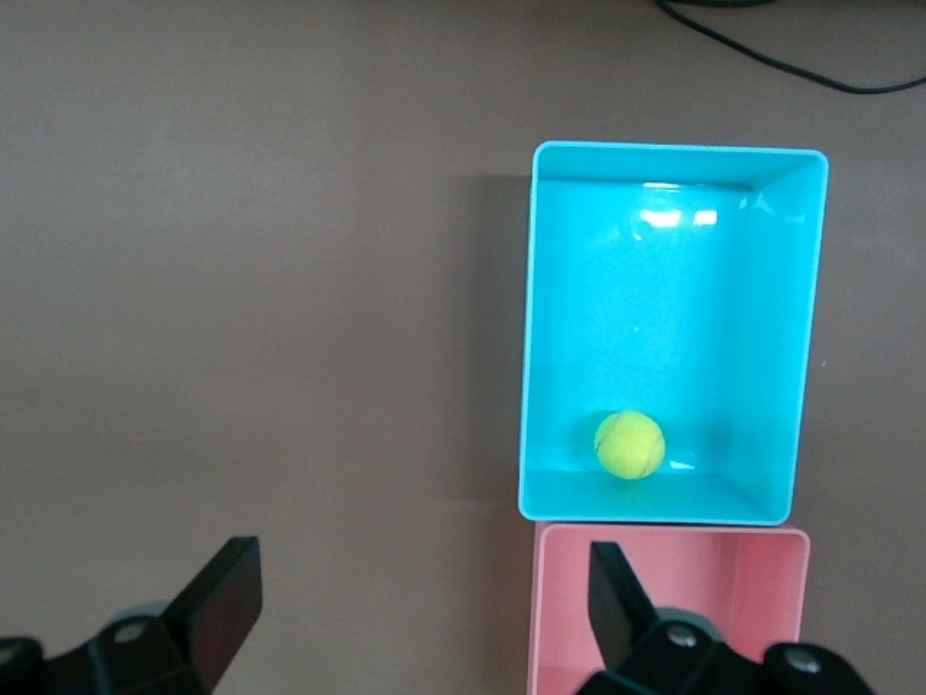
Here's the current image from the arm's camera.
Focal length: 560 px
1. The tennis ball @ x=628, y=437, relative to the gripper: left side or right side?
My answer: right.
2. How much more must the gripper move forward for its fingers to be level with the tennis ball @ x=628, y=437?
Approx. 36cm.
